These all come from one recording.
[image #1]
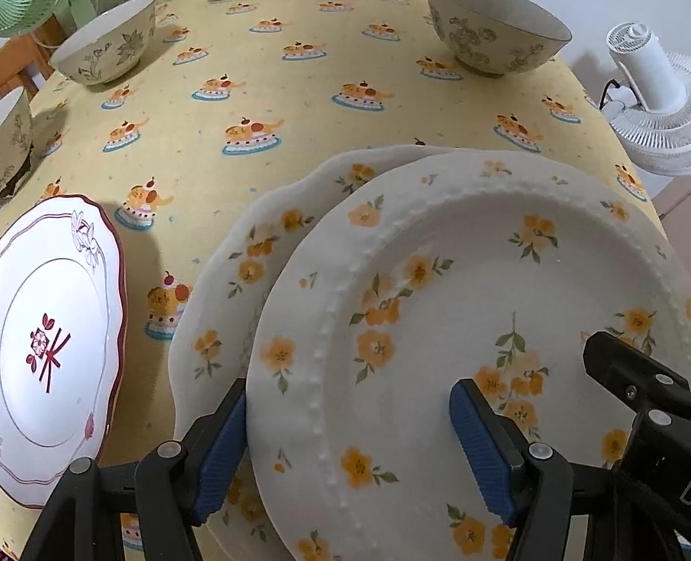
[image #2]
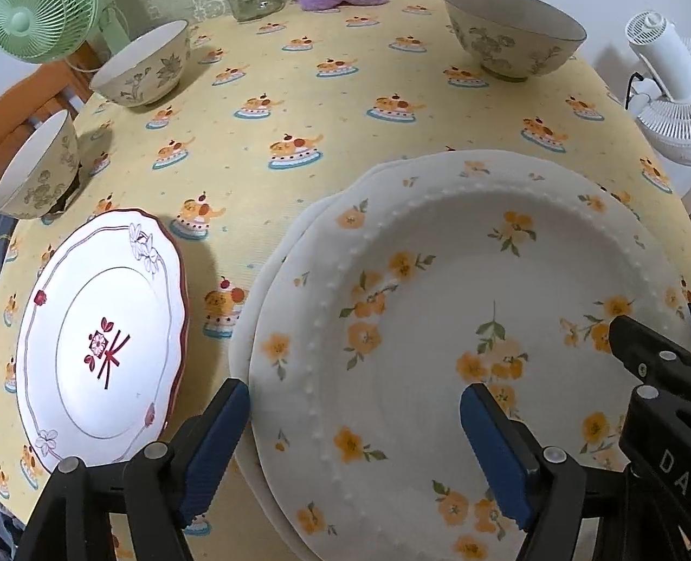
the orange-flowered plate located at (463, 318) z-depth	141 mm
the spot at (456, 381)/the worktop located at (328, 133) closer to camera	the spot at (456, 381)
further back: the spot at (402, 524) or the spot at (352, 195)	the spot at (352, 195)
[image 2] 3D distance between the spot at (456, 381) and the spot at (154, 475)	119 mm
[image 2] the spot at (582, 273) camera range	131 mm
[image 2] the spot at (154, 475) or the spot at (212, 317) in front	the spot at (154, 475)
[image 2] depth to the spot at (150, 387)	156 mm
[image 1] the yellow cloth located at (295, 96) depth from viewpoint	208 mm
